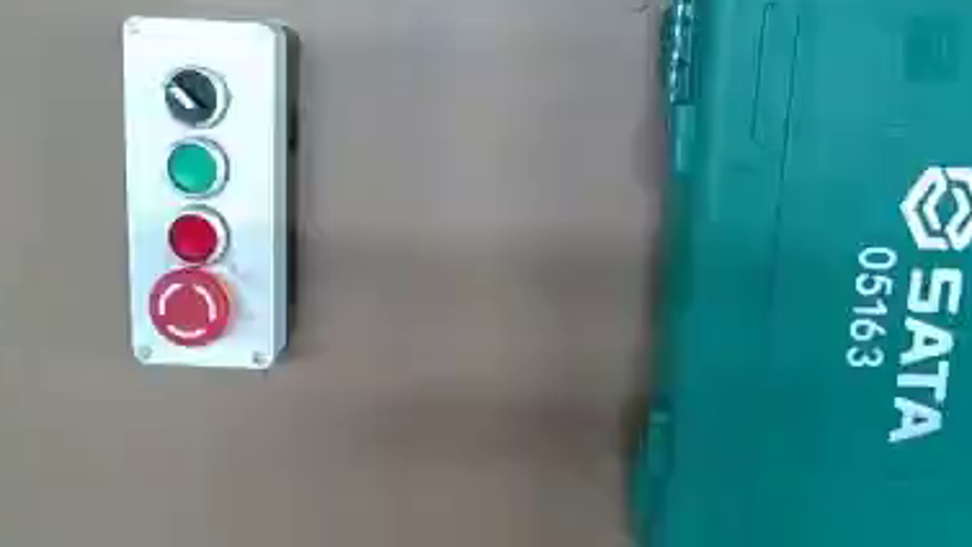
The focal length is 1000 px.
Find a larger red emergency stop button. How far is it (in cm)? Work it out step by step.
Location: (189, 298)
Endpoints: (150, 308), (230, 308)
Size in pixels = 230 - 150 = 80 px
Actual size ≈ 3.8 cm
Distance = focal length × actual size / size in pixels = 1000 × 3.8 / 80 = 47.5 cm
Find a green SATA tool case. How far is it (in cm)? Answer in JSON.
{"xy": [926, 169], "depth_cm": 47.9}
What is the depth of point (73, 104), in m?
0.54
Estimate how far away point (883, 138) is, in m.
0.47
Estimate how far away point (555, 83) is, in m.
0.54
